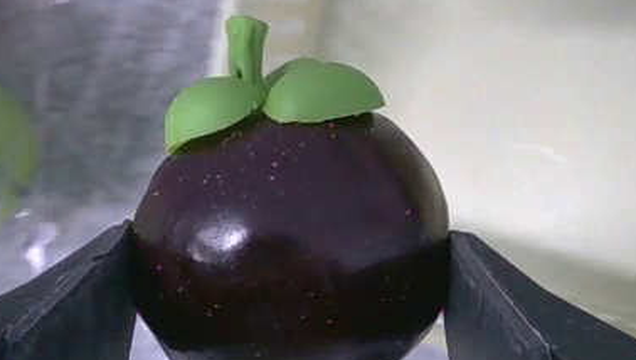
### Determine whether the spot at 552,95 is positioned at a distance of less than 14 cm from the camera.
No.

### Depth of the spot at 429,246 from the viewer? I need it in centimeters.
Approximately 13.1 cm.

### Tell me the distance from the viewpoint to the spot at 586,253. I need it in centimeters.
The spot at 586,253 sits about 31.8 cm away.

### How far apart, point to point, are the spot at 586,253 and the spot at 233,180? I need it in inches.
My estimate is 9.3 in.

